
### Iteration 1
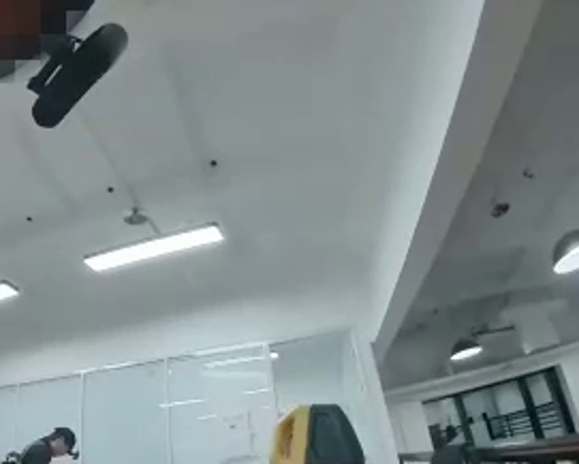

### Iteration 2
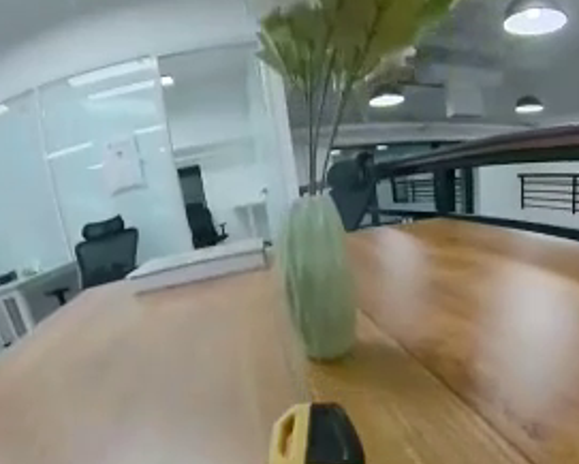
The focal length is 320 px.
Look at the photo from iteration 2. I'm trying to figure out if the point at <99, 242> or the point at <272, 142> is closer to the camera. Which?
point at <99, 242>
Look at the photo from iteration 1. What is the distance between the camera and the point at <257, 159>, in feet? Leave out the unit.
10.7
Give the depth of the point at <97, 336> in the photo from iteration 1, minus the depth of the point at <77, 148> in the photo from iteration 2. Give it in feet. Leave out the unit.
2.7
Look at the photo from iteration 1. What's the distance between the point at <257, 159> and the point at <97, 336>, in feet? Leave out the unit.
9.5
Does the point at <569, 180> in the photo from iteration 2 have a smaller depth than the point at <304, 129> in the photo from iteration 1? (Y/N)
N
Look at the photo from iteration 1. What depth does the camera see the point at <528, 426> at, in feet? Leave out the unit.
17.3
